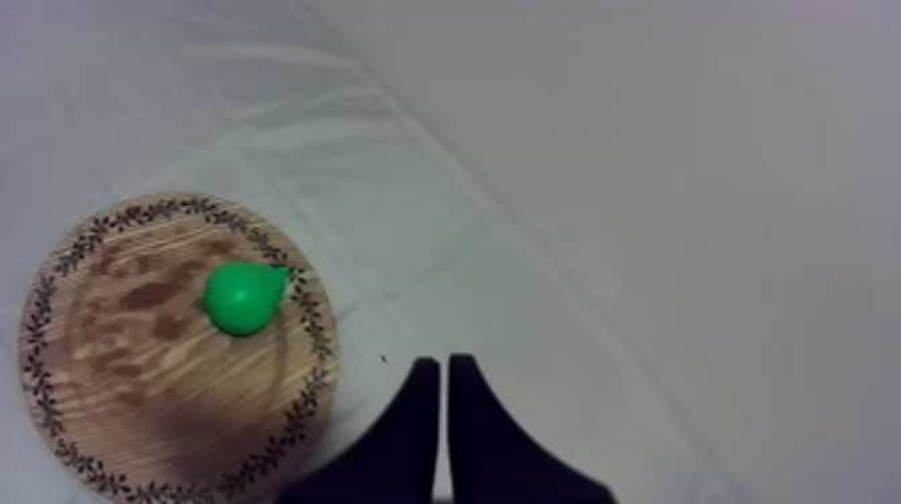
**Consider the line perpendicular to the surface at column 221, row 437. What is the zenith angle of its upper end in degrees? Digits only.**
9

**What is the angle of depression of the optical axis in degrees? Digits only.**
54

